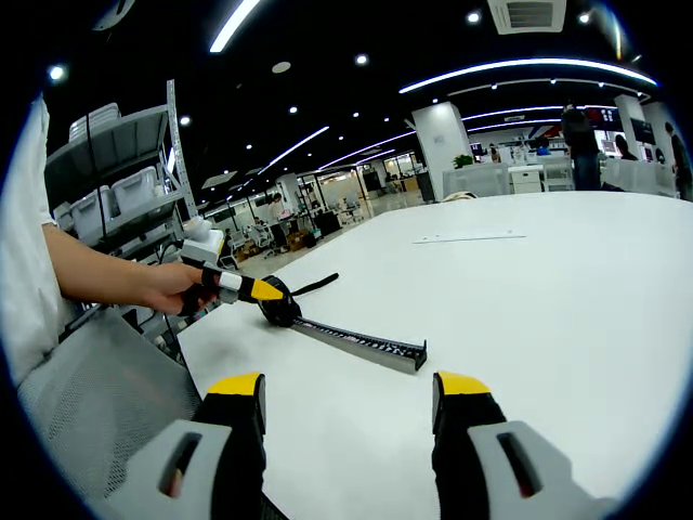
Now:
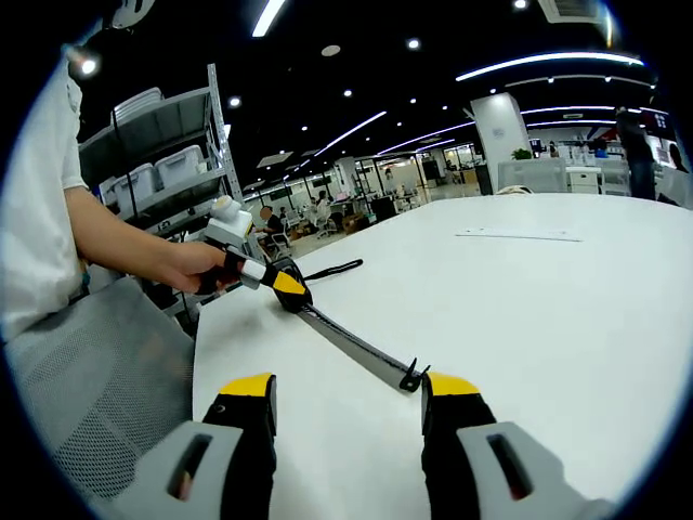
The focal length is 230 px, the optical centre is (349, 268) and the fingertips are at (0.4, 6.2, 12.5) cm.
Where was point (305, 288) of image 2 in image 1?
[287, 297]
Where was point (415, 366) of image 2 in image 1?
[426, 347]
